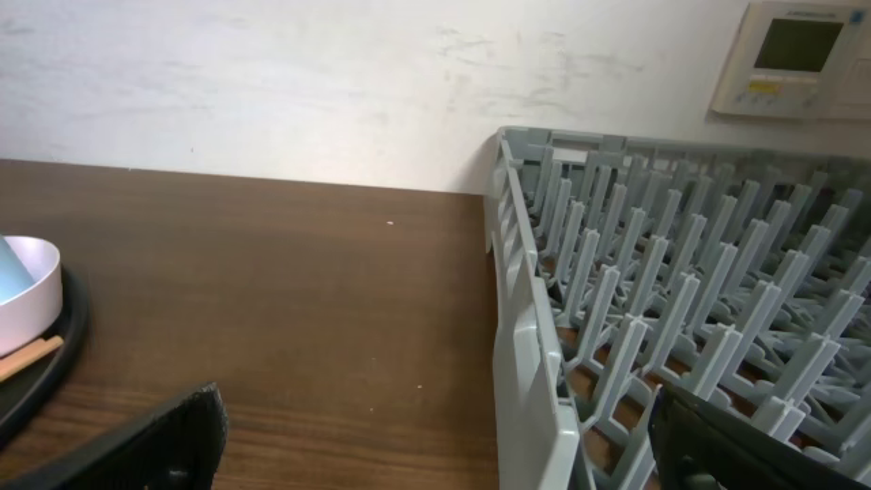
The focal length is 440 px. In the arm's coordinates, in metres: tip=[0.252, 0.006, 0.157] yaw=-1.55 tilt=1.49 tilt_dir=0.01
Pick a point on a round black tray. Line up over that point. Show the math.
Round black tray: at (29, 388)
Spot straight below the gripper: below the image
Error right in the image ~ -0.256 m
Error up in the image ~ 0.139 m
Image right, in the arm's axes = (cos(yaw), sin(yaw)) = (cos(-1.55), sin(-1.55)) = (0.021, -1.000)
Image up, in the arm's axes = (-sin(yaw), cos(yaw)) = (1.000, 0.021)
Move = error right * image right + error up * image up = -0.256 * (0.021, -1.000) + 0.139 * (1.000, 0.021) = (0.134, 0.259) m
Goal = tip + move = (0.252, 0.006) + (0.134, 0.259) = (0.386, 0.265) m
Distance to move = sqrt(0.134**2 + 0.259**2) = 0.292 m
Lined up already (within 0.02 m)? 0.292 >= 0.02, so no
